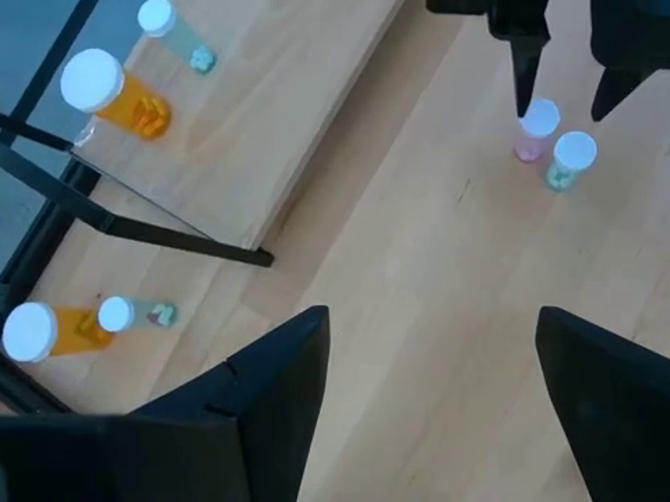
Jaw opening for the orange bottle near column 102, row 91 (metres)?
0.038

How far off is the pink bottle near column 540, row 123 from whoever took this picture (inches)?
12.0

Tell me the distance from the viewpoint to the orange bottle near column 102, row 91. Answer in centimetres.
31.5

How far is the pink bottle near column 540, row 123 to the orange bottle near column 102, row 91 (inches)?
12.1

